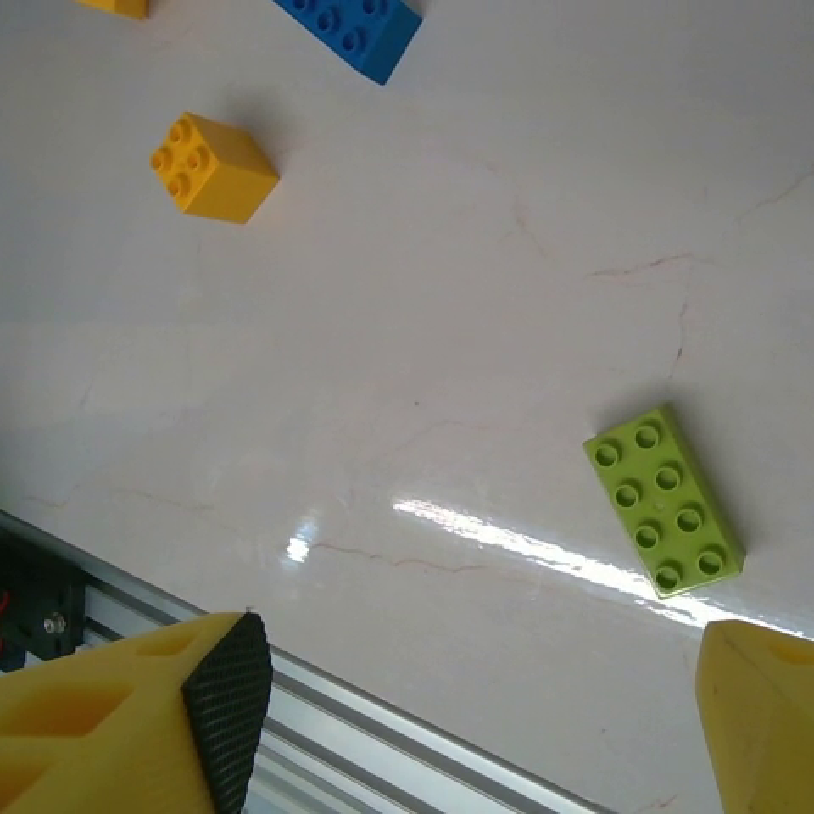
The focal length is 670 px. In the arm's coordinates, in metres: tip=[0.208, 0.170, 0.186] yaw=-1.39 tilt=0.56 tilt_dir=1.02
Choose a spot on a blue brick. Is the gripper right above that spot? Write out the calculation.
Blue brick: pixel (370, 33)
Where the gripper would land: (667, 461)
Offset right in the picture ≈ -0.122 m
Offset up in the picture ≈ 0.165 m
Picture right, in the arm's axes = (cos(yaw), sin(yaw)) = (cos(-1.39), sin(-1.39)) = (0.180, -0.984)
Picture up, in the arm's axes = (-sin(yaw), cos(yaw)) = (0.984, 0.180)
Move = offset right × picture right + offset up × picture up = -0.122 × (0.180, -0.984) + 0.165 × (0.984, 0.180) = (0.140, 0.150) m
New position = tip + move = (0.208, 0.170) + (0.140, 0.150) = (0.348, 0.320) m
Length of the move = √(0.140² + 0.150²) = 0.205 m
Lined up (within 0.02 m)? 0.205 ≥ 0.02, so no
